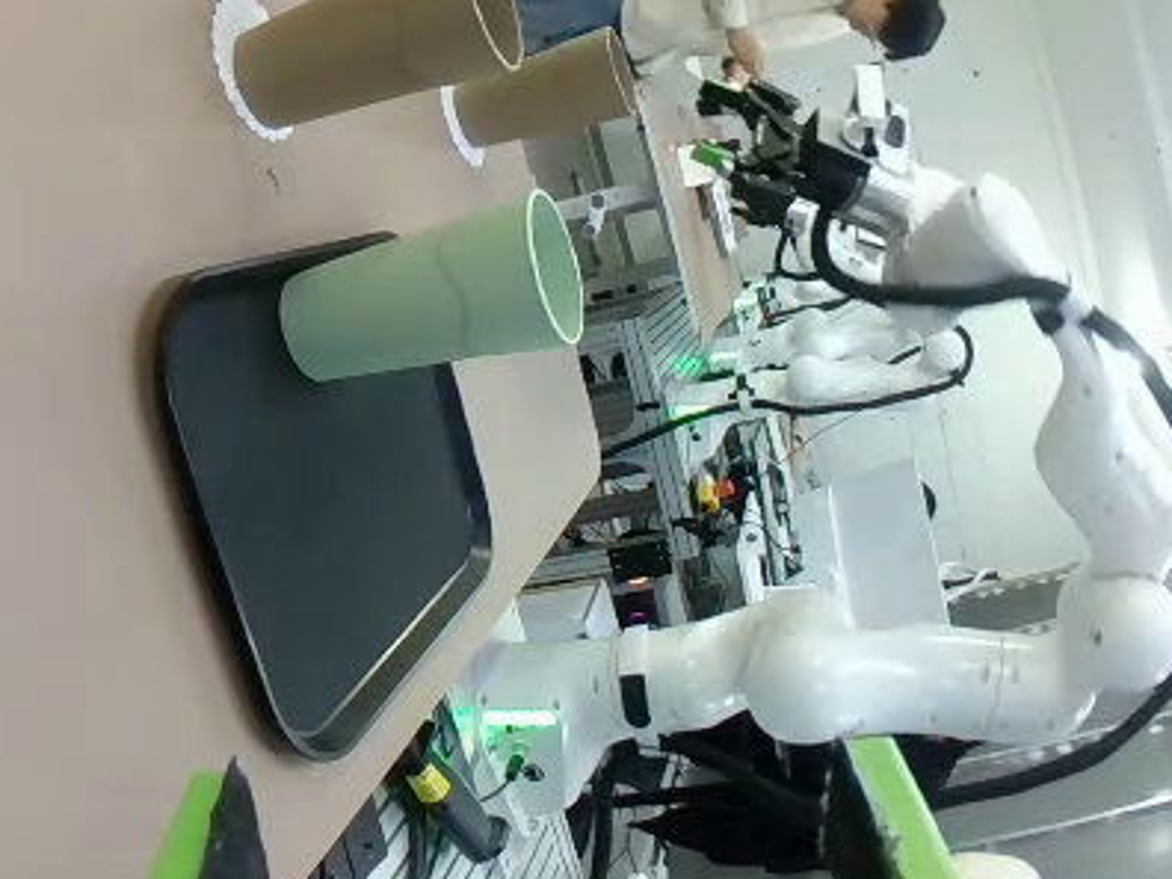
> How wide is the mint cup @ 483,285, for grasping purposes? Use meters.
It's about 0.070 m across.
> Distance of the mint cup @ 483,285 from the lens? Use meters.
It's about 0.549 m away.
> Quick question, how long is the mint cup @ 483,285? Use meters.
Roughly 0.173 m at its longest.
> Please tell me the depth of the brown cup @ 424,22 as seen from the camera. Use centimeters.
Around 55.8 cm.
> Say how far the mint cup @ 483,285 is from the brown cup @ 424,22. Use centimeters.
About 14.9 cm, straight-line.
